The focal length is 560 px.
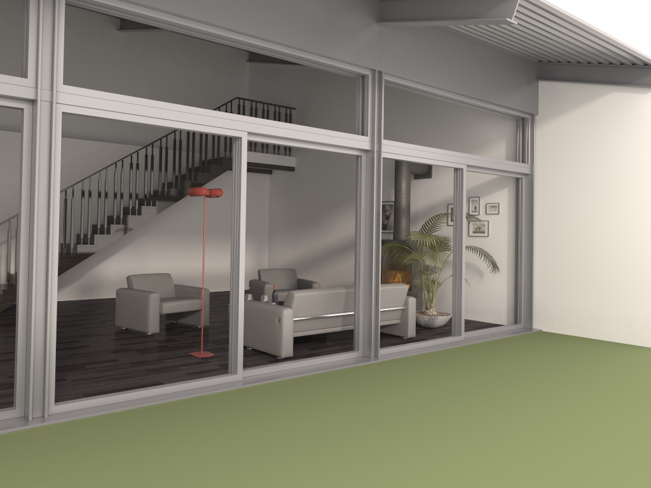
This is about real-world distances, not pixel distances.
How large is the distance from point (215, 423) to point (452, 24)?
4075mm

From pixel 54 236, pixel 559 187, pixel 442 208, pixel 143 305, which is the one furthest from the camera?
pixel 442 208

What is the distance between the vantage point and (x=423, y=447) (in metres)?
3.53

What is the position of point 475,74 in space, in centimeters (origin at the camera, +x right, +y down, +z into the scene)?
(189, -186, 710)

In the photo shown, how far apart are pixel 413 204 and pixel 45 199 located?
6857 mm

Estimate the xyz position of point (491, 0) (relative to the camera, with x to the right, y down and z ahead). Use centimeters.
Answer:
(146, -195, 497)

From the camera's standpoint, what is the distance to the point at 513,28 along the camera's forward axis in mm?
6179

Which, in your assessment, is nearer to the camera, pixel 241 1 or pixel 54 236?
pixel 54 236

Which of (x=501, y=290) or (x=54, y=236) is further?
(x=501, y=290)

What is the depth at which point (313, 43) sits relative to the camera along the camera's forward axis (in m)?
5.42

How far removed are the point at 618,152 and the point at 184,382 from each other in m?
5.97

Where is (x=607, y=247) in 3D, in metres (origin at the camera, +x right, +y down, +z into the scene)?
(3.65, 0.33, 7.29)

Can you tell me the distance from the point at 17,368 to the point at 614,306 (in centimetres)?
670

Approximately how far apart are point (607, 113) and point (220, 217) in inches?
314

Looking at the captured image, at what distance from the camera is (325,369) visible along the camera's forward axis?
17.7 feet

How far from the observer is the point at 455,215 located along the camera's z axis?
23.3 feet

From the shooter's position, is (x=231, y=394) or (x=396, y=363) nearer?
(x=231, y=394)

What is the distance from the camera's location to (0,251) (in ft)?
31.8

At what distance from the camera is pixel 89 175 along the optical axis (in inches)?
383

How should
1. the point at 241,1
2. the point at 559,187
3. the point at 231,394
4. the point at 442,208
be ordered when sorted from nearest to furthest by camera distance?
the point at 231,394, the point at 241,1, the point at 559,187, the point at 442,208

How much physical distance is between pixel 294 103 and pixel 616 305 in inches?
312

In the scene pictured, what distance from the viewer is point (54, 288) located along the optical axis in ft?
13.1

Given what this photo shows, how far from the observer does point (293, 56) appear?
539 centimetres
